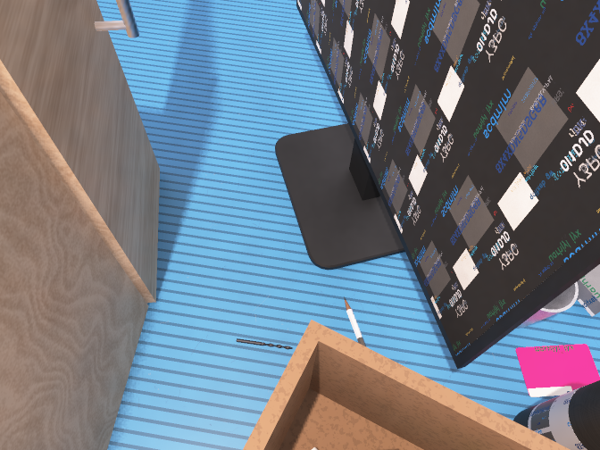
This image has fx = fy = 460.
What is the depth value of the card near column 556, row 369 in centimeters?

51.3 centimeters

Compare the depth of the spot at pixel column 556, row 427 and the monitor near column 497, row 144; which is closer to the camera?

The monitor near column 497, row 144

What distance is the spot at pixel column 505, row 5 from the camera at in centimeters?

25.2 centimeters

please estimate depth for the spot at pixel column 324, row 387
Use centimeters.

45.8 centimeters

Which lies at a shorter distance from the camera: the spot at pixel column 349, row 404 or the spot at pixel column 389, row 276?

The spot at pixel column 349, row 404

What is the depth value of the spot at pixel column 72, row 387 in centimeters?

37.9 centimeters

Need depth of the spot at pixel column 402, row 445 from the camera. Use centimeters.

46.7 centimeters

